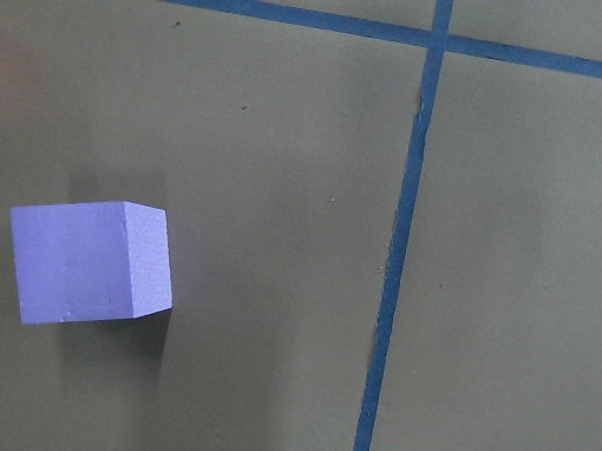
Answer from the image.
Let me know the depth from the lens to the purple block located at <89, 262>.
28.0 centimetres.

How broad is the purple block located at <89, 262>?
8.3 centimetres.

